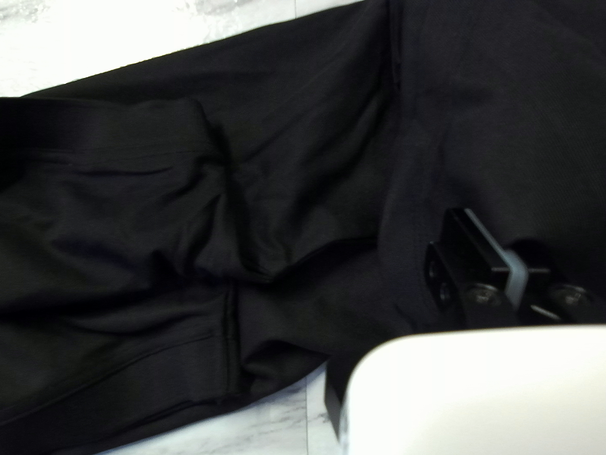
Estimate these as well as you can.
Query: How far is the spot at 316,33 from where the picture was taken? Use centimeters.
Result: Close to 24.9 cm.
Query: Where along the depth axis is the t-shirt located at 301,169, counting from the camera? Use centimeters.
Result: Roughly 22.7 cm.
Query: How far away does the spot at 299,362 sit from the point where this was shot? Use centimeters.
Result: Roughly 22.6 cm from the viewpoint.
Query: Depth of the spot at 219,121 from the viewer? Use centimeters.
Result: The depth is 24.6 cm.
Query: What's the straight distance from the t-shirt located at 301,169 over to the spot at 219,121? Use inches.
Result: About 2.3 in apart.
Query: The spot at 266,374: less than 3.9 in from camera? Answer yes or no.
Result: no
